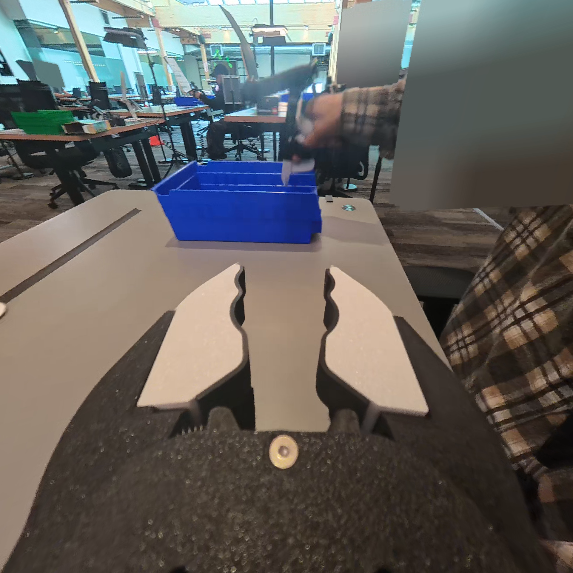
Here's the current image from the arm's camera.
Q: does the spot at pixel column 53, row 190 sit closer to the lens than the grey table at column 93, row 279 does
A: no
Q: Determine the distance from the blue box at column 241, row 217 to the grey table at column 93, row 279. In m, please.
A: about 0.26 meters
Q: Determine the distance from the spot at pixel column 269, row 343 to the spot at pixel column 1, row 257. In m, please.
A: about 0.52 meters
